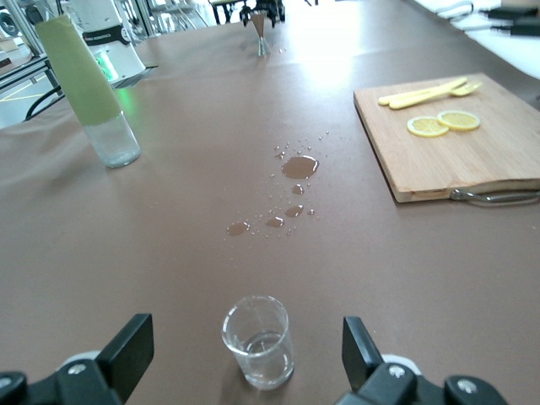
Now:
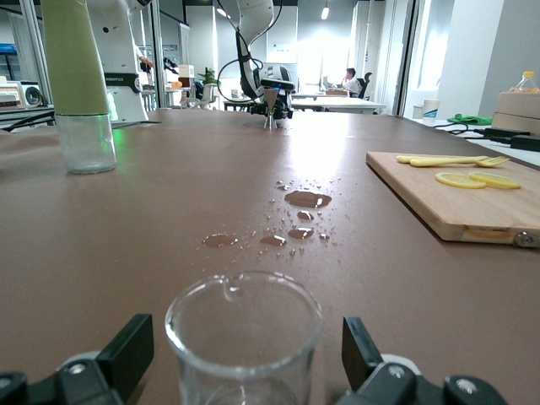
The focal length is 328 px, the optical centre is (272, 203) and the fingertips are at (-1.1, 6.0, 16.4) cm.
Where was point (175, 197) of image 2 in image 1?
[198, 183]
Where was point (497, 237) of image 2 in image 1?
[437, 196]
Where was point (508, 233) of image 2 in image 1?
[445, 192]
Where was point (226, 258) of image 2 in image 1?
[244, 245]
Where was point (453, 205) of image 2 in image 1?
[411, 165]
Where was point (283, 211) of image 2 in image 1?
[281, 187]
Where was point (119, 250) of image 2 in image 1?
[173, 248]
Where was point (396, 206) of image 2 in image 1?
[371, 164]
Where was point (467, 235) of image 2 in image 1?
[414, 198]
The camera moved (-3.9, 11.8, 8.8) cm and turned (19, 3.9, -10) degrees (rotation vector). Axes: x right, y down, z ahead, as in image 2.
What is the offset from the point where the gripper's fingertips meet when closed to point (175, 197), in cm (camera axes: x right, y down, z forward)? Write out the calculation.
In image 1: (198, 183)
Lens distortion: small
With the camera's turn undone = (198, 183) rotated by (-19, -3.9, 10) degrees = (167, 279)
Disparity in y = 279 − 197 = 82 px
Pixels from centre = 279 − 203 = 76 px
Depth = (focal length × move down − pixels from centre × move ahead) ÷ disparity = (328 × 11.8 − 76 × 8.8) ÷ 82 = (3870.4 − 668.8) ÷ 82 = 3201.6 ÷ 82 = 39.0 cm
Right of the camera = (x − centre x) × depth ÷ focal length = (175 − 272) × 39.0 ÷ 328 = -11.5 cm
Down from the camera = (y − centre y) × depth ÷ focal length = (197 − 203) × 39.0 ÷ 328 = -0.7 cm
Offset = (right, down, depth) − fingertips = (-11.5, -0.7, 39.0) − (-1.1, 6.0, 16.4) = (-10.4, -6.7, 22.6) cm
Between the fingers? no
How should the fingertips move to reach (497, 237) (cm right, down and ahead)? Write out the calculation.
In image 1: (437, 196)
Lens distortion: small
With the camera's turn undone = (437, 196) rotated by (-19, -3.9, 10) degrees = (408, 335)
Disparity in y = 335 − 237 = 98 px
Pixels from centre = 335 − 203 = 132 px
Depth = (focal length × move down − pixels from centre × move ahead) ÷ disparity = (328 × 11.8 − 132 × 8.8) ÷ 98 = (3870.4 − 1161.6) ÷ 98 = 2708.8 ÷ 98 = 27.6 cm
Right of the camera ≈ 19.2 cm
Down from the camera ≈ 2.9 cm
Offset = (right, down, depth) − fingertips = (19.2, 2.9, 27.6) − (-1.1, 6.0, 16.4) = (20.3, -3.1, 11.2) cm
Between the fingers? no
